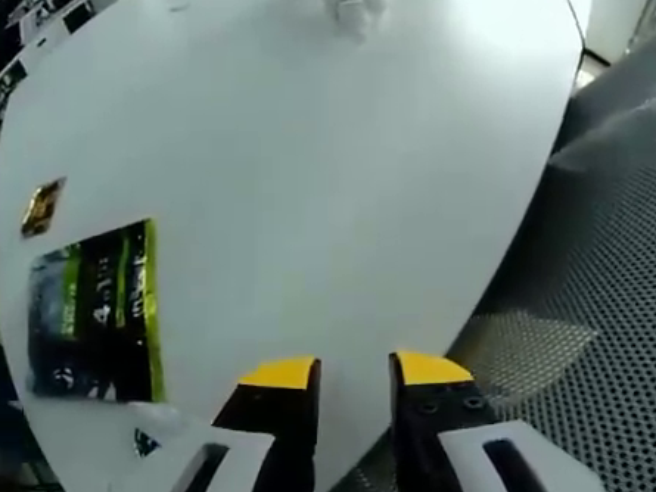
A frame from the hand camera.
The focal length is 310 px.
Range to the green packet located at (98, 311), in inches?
~6.4 in
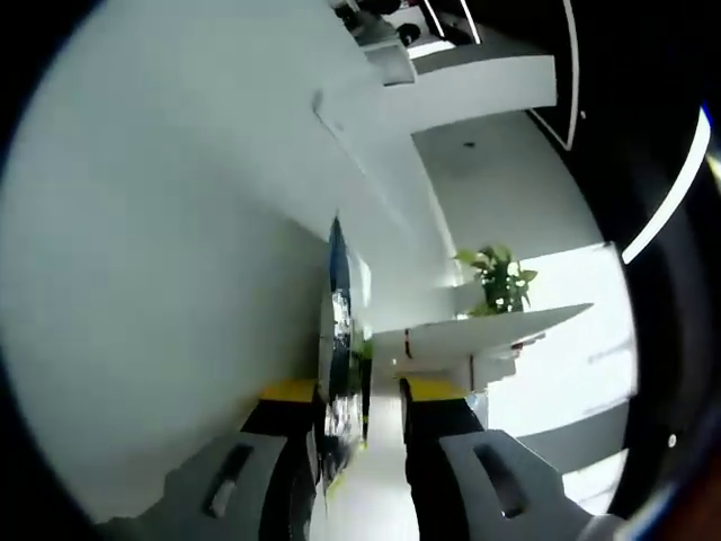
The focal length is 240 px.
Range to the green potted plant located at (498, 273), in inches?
~32.2 in
